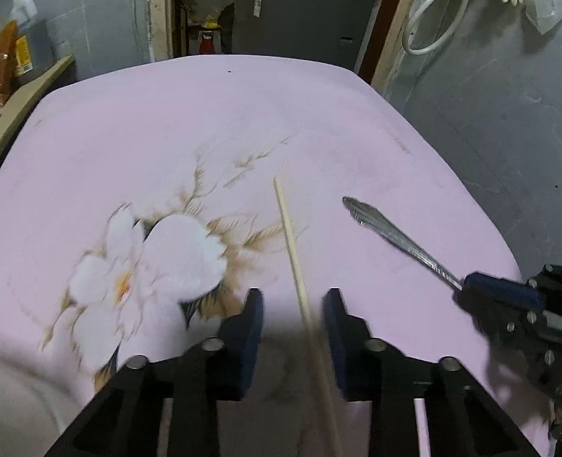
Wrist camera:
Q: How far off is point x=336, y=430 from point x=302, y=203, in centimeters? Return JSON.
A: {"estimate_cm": 13.2}
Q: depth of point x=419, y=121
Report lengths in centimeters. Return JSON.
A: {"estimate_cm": 77.4}
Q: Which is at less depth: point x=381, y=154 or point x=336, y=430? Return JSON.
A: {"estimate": "point x=336, y=430"}
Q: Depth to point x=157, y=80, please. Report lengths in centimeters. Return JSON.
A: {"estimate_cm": 22.3}
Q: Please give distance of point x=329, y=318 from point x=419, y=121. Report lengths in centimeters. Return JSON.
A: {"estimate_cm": 92.9}
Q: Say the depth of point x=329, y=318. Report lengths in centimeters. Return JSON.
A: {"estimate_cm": 10.7}
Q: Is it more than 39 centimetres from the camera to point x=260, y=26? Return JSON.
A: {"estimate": true}
